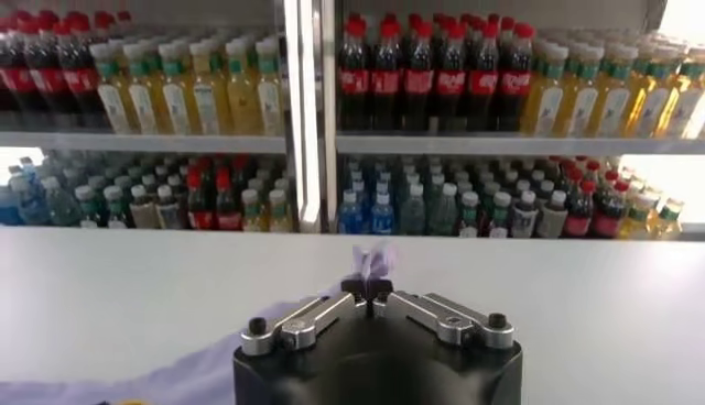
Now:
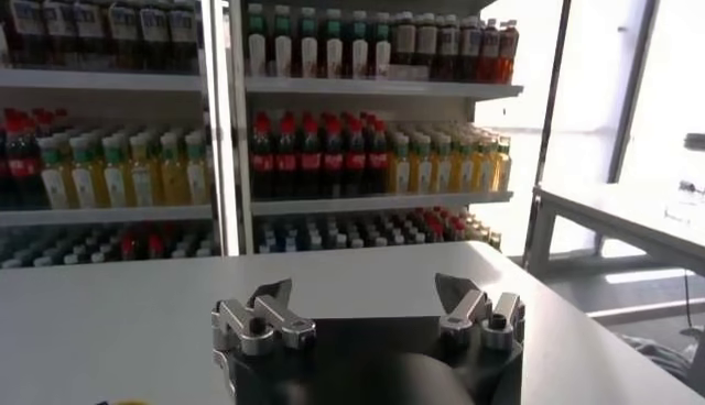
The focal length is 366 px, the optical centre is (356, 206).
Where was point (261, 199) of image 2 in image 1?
[349, 132]
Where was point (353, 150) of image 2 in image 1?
[481, 67]
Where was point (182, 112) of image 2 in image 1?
[258, 17]
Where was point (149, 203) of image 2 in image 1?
[215, 130]
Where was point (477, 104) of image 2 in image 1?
out of view
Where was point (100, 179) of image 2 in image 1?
[160, 99]
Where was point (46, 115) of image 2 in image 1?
[106, 18]
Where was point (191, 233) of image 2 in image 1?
[265, 169]
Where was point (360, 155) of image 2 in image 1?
[491, 76]
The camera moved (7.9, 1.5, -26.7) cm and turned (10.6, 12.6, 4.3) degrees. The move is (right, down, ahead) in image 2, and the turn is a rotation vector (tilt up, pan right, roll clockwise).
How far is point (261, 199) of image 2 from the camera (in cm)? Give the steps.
In image 1: (349, 132)
Lens distortion: small
Corrected for the turn = (349, 132) rotated by (-10.6, -12.6, -4.3) degrees = (265, 204)
Parallax in y = 204 - 199 = 5 px, too small to triangulate
Depth by eye ≈ 109.7 cm
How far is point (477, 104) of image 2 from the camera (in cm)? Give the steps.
In image 1: out of view, so can't triangulate
Depth by eye ≈ 151.0 cm
